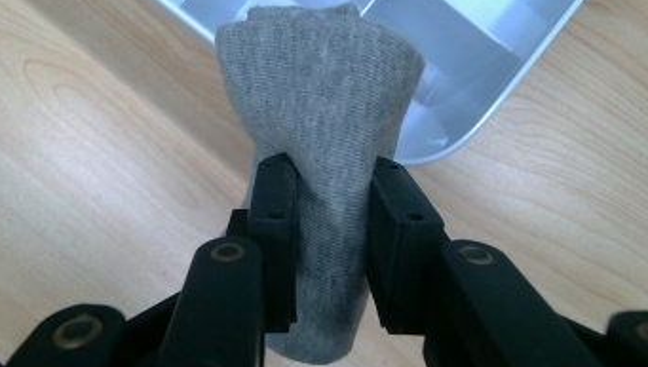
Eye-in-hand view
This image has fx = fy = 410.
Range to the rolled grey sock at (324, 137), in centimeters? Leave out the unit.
7.9
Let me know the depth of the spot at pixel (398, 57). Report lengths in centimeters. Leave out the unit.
7.6
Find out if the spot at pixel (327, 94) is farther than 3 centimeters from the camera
yes
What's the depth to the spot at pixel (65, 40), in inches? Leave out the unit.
8.5
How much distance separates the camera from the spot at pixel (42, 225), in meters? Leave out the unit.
0.217
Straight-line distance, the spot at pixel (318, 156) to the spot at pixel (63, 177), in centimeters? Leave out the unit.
19.8
